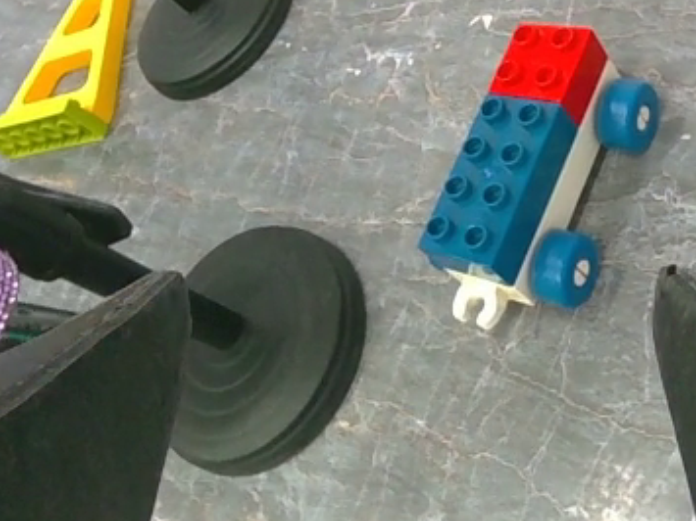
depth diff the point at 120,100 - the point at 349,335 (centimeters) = 19.0
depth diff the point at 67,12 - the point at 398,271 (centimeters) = 23.3
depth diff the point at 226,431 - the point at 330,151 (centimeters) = -5.5
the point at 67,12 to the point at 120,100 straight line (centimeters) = 10.3
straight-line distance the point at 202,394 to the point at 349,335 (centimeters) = 7.0
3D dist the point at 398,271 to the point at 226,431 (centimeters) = 9.5
